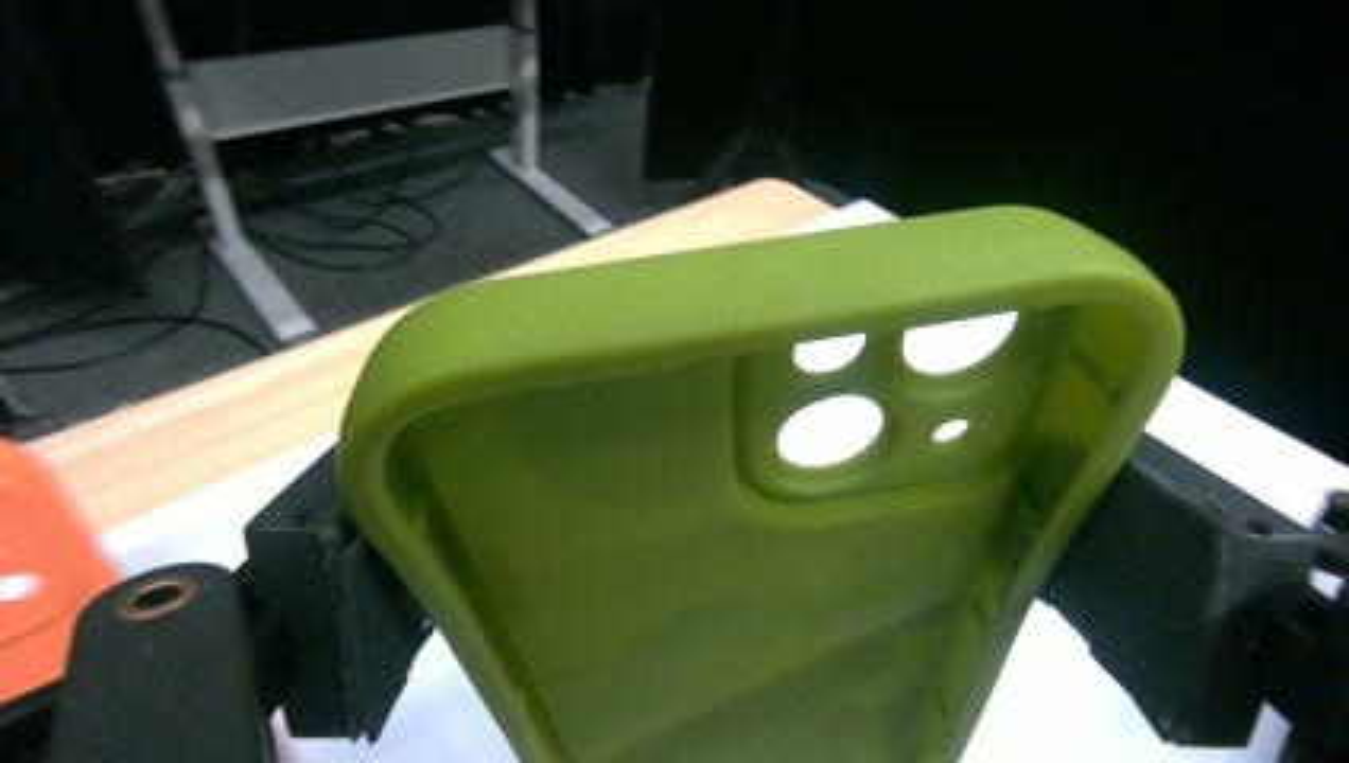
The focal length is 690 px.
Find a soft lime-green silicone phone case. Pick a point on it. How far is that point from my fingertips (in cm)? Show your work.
Where the fingertips would meet: at (733, 427), depth ≈ 11.4 cm
Soft lime-green silicone phone case: at (711, 602), depth ≈ 9.2 cm
Forward = object depth - fingertip depth = 9.2 - 11.4 = -2.2 cm
Right of the fingertips ≈ -0.5 cm
Down from the fingertips ≈ 2.2 cm
Total distance = sqrt(forward^2 + right^2 + down^2) = sqrt((-2.2)^2 + (-0.5)^2 + 2.2^2) = 3.2 cm
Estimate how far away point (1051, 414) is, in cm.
7.9
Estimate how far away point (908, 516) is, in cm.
8.8
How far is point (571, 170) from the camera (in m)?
1.94
